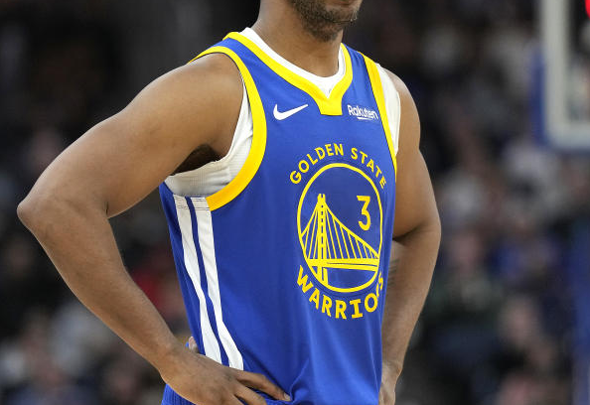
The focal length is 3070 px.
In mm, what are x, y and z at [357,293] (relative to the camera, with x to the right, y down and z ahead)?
(162, 237, 7994)

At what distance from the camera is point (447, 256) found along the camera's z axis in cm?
2614

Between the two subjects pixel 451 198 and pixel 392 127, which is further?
pixel 451 198

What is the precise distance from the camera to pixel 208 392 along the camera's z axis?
25.0 ft

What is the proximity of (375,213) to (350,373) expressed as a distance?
45 centimetres

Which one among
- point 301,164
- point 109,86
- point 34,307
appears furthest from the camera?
point 109,86

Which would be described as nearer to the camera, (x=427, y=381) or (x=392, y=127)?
(x=392, y=127)

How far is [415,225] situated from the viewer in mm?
9084

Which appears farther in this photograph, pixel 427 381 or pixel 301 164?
pixel 427 381

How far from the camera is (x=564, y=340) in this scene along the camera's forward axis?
24.4 meters

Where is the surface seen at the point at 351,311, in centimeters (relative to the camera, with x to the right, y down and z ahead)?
(15, 28, 797)

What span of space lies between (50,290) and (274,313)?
56.0ft

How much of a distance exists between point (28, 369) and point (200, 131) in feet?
49.3

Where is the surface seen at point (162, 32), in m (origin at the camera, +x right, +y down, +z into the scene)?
(-1.38, -1.77, 31.89)

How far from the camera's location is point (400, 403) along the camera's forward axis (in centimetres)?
2504

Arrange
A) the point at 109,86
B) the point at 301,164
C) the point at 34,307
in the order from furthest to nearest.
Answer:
the point at 109,86, the point at 34,307, the point at 301,164

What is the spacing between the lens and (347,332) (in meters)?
7.96

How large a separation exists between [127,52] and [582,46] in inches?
517

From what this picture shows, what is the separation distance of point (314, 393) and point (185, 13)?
2403 cm

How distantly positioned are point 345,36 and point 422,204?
21.5 metres

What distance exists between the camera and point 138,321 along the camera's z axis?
7582mm

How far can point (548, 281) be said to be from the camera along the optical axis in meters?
25.2

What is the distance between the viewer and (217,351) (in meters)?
7.94
